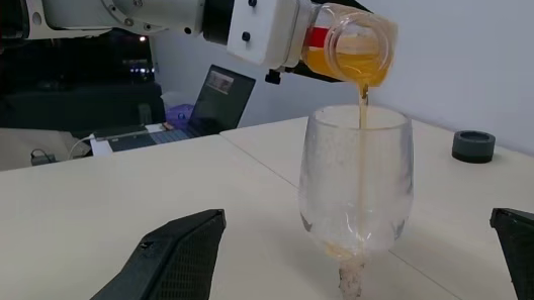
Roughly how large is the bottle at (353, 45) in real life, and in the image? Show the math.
Physical span ≈ 5.5 cm
Edges: (306, 31), (393, 57)
Apparent span = sqrt((393 - 306)^2 + (57 - 31)^2) = 91 px
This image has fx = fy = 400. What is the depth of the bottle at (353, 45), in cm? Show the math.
Depth = focal length * physical span / apparent span = 400 * 5.5 / 91 = 24.2 cm
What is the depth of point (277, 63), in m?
0.24
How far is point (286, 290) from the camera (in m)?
0.35
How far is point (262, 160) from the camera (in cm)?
64.2
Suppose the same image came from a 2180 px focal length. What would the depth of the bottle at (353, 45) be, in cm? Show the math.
Depth = focal length * physical span / apparent span = 2180 * 5.5 / 91 = 131.8 cm
